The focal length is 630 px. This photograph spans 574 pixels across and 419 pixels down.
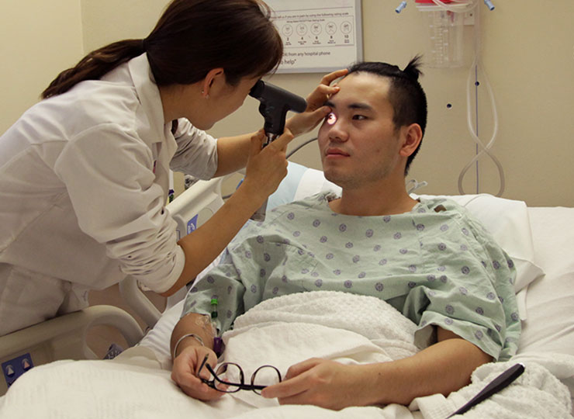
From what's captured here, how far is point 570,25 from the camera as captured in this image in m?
2.70

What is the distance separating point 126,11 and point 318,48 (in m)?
1.11

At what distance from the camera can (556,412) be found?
1.29 meters

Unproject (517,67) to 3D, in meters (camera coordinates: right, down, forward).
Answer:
(1.02, -0.63, 2.80)

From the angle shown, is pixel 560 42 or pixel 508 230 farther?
pixel 560 42

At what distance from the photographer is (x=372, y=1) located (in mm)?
2963

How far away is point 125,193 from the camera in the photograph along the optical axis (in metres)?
1.33

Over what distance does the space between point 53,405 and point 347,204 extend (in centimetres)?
106

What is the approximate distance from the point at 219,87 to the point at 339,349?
0.66m

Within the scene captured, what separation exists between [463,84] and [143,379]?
213 centimetres

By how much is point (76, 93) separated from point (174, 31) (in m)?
0.26

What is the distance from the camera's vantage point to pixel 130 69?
1.46m

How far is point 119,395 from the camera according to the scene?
4.02 feet

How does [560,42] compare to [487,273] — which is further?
[560,42]

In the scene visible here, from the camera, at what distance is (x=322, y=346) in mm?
1442

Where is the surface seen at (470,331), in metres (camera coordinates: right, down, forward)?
(0.43, 0.29, 1.49)

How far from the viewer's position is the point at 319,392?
4.23 feet

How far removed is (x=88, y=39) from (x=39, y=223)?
7.68 feet

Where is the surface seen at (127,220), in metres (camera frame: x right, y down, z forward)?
(-0.35, 0.02, 1.37)

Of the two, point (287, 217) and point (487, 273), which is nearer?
point (487, 273)

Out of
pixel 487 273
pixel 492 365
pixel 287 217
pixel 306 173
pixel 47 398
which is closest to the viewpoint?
pixel 47 398

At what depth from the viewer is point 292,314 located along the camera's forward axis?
1559 millimetres

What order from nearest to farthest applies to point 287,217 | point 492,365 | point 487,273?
point 492,365 → point 487,273 → point 287,217
